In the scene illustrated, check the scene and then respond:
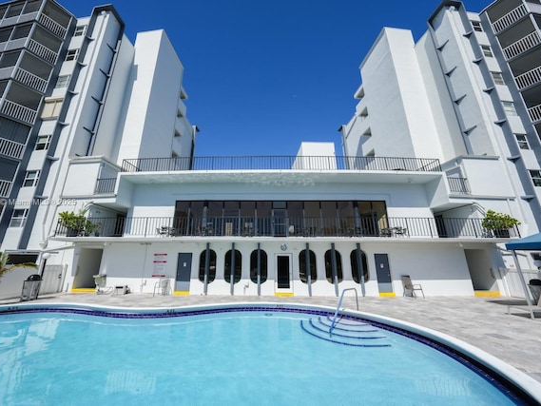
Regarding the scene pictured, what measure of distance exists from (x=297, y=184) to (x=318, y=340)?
28.1 feet

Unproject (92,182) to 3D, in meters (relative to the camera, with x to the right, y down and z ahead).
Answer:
(-10.96, -1.27, 12.71)

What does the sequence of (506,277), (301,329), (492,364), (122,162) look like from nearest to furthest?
(492,364) → (301,329) → (506,277) → (122,162)

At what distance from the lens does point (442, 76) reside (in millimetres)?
16878

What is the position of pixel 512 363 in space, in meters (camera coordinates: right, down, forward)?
(4.16, 2.79, 4.01)

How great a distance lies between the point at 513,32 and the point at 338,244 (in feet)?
67.9

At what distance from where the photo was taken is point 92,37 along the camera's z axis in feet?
55.1

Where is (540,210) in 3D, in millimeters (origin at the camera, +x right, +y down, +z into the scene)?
(15036, 440, 13037)

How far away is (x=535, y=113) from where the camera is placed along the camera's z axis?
48.8ft

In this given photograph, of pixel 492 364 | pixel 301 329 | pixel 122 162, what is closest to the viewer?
pixel 492 364

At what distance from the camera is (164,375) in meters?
4.29

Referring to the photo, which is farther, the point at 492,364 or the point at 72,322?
the point at 72,322

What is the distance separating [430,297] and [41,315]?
17596 mm

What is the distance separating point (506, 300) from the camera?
10.4 metres

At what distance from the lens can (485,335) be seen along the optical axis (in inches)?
220

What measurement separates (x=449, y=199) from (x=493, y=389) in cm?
1083

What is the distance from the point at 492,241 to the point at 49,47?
109 feet

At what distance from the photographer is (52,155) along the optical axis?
1387 centimetres

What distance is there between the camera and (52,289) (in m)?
11.2

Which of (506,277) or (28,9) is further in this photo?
(28,9)

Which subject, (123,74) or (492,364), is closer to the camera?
(492,364)

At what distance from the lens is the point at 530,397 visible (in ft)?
10.2

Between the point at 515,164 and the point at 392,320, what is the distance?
14566 millimetres
